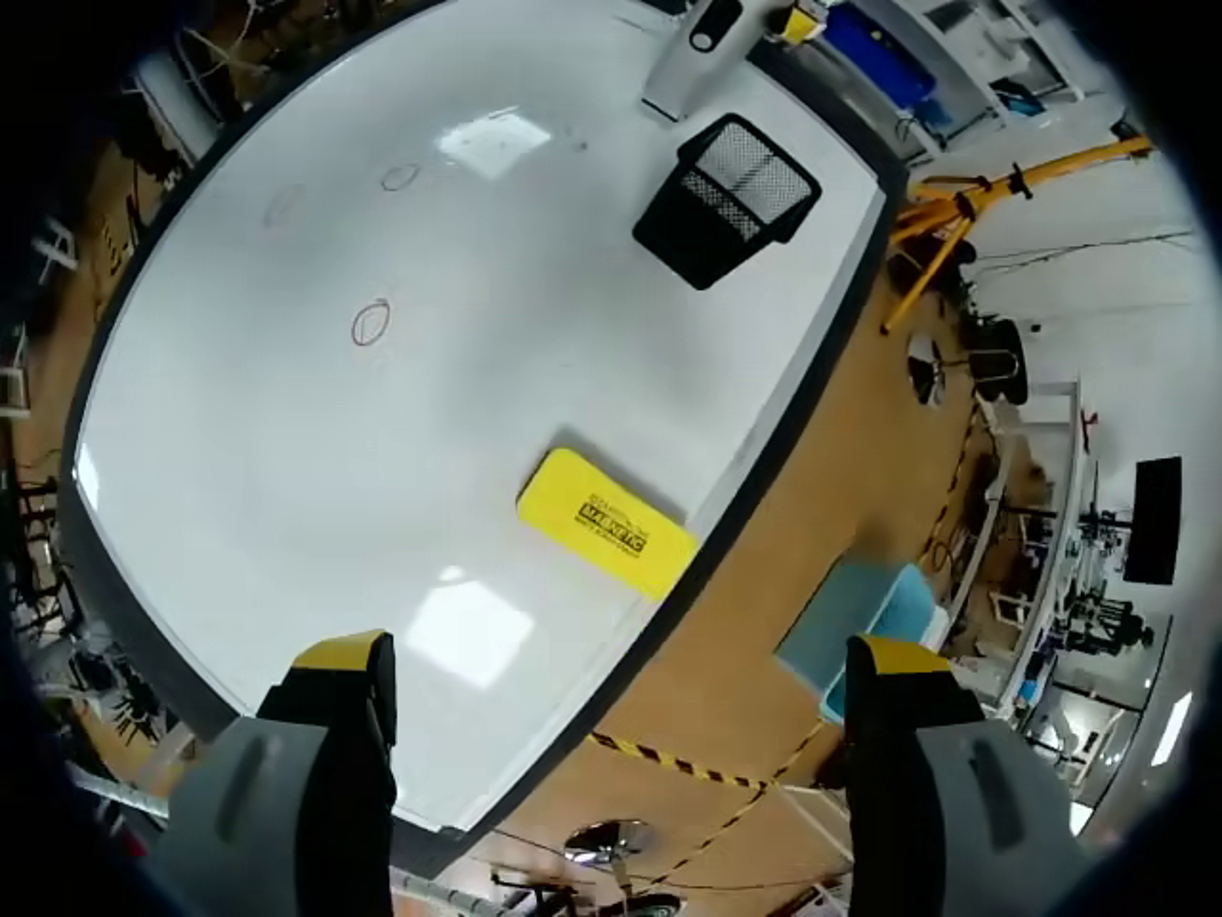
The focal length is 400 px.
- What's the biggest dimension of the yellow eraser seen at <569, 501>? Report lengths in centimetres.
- Around 11.1 centimeters.
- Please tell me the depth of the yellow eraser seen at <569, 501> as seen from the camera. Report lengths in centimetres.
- Around 22.9 centimeters.
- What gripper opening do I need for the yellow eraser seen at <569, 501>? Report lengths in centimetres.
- Around 4.7 centimeters.
